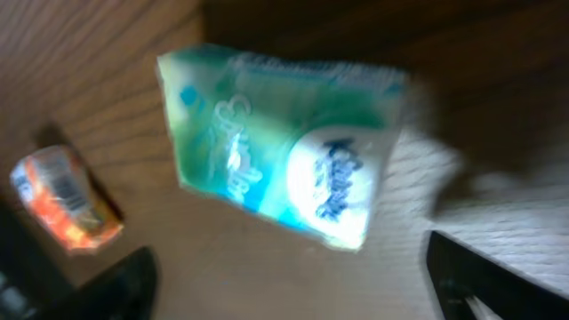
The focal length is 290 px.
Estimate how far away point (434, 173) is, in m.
0.096
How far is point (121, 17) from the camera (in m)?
0.126
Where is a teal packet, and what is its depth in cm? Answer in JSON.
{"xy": [283, 125], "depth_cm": 7.5}
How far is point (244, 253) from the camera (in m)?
0.167
